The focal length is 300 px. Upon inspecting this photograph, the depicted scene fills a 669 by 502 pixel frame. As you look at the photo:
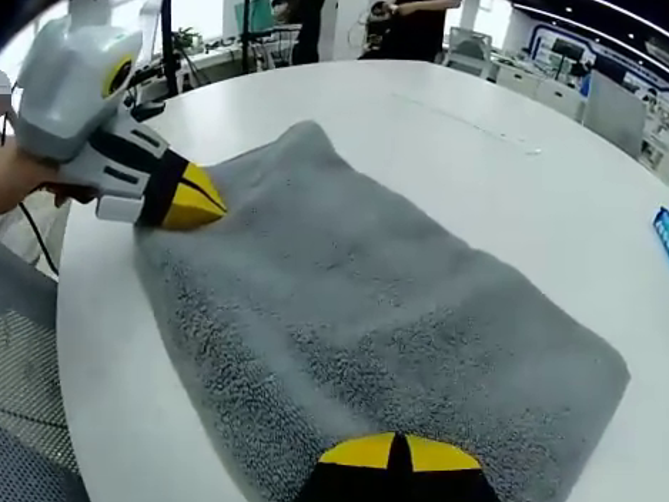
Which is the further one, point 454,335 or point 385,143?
point 385,143

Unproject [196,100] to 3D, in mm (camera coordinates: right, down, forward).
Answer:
(-310, -328, 544)

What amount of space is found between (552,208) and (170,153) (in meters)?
0.35

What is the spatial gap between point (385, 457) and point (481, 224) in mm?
194

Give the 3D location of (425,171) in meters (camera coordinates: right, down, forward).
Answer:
(0.085, -0.079, 0.276)

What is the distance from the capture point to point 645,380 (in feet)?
0.35

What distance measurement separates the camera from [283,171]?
0.24 m

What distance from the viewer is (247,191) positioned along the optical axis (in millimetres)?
232

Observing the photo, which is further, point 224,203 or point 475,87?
point 475,87

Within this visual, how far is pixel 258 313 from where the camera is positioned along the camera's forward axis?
15.0 cm

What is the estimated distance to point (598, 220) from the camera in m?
0.24

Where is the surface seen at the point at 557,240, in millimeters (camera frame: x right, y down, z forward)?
(190, -16, 210)

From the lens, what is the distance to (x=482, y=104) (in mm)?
536

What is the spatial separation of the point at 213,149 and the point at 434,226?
0.27 m

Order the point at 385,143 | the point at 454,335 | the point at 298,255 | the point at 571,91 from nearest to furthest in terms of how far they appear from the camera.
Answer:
the point at 454,335 < the point at 298,255 < the point at 385,143 < the point at 571,91

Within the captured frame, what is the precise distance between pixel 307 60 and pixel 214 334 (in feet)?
8.10

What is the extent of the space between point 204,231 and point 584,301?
277 millimetres

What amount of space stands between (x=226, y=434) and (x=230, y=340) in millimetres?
45

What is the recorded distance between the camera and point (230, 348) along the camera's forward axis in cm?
13.2

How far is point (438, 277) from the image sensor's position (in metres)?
0.17

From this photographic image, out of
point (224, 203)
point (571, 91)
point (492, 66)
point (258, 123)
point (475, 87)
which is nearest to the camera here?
point (224, 203)

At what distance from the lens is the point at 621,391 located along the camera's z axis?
0.10 m
